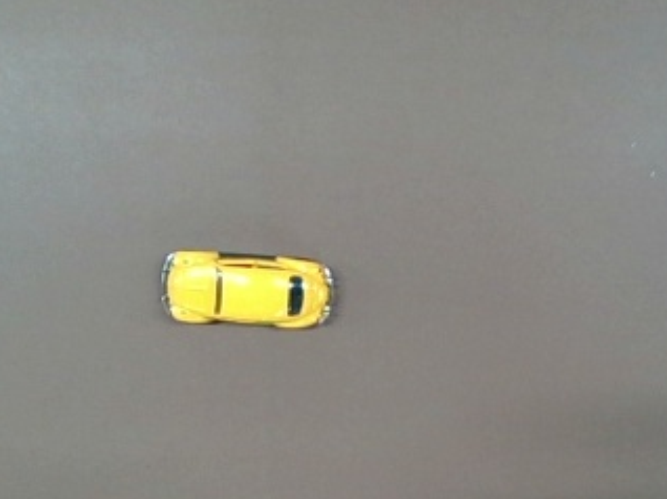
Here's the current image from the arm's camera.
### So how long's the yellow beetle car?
About 0.111 metres

